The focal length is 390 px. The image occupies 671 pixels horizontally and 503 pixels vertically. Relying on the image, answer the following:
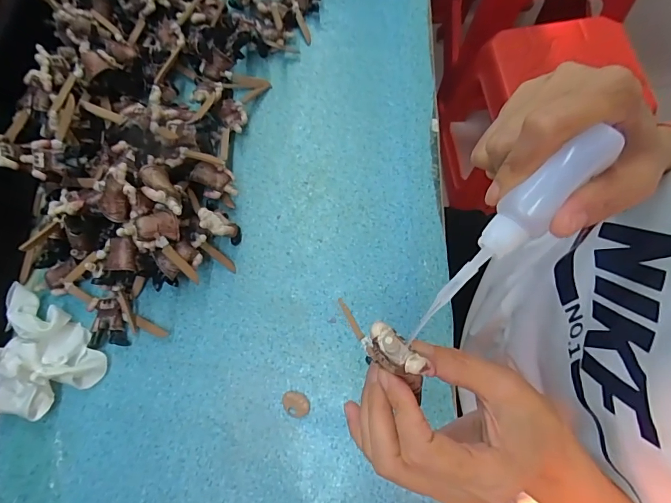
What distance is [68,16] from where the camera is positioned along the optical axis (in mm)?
384

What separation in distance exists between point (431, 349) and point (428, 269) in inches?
7.12

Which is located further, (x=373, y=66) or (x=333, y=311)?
(x=373, y=66)

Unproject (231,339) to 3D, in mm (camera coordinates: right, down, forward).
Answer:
(-100, 83, 360)

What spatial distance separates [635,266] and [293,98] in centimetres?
35.2

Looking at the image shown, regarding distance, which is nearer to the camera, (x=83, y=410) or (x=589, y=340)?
(x=589, y=340)

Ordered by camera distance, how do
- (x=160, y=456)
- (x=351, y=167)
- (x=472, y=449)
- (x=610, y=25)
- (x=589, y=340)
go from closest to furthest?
(x=472, y=449) → (x=589, y=340) → (x=160, y=456) → (x=351, y=167) → (x=610, y=25)

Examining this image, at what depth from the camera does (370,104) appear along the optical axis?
1.446ft

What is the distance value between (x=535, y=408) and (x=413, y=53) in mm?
401

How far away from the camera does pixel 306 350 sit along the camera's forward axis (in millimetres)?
357

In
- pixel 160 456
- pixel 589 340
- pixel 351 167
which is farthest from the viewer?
pixel 351 167

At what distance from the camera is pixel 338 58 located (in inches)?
18.09

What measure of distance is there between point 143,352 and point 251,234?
0.502ft

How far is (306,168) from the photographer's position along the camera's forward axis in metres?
0.417

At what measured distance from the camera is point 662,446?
218mm

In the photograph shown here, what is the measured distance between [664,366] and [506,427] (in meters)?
0.093

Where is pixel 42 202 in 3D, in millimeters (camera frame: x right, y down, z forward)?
(-305, -51, 378)

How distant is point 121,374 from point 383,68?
43.0 cm

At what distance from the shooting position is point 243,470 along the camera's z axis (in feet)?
1.072

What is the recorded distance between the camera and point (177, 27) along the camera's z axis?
413mm

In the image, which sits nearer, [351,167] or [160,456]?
[160,456]

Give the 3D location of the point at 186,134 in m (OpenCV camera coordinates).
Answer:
(-0.141, -0.110, 0.355)

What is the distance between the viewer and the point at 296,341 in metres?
0.359
